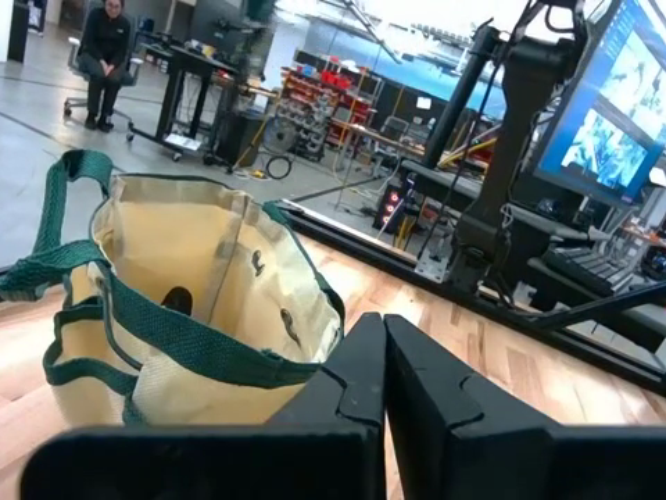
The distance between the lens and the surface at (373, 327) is 9.6cm.
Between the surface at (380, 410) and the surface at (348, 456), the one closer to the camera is the surface at (348, 456).
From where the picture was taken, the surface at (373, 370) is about 7.5cm away.
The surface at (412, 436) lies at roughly 7.7cm from the camera.
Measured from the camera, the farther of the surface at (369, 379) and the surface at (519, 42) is the surface at (519, 42).
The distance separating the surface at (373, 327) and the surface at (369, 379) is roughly 2.5cm.
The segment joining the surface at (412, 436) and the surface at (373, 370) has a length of 1.4cm.
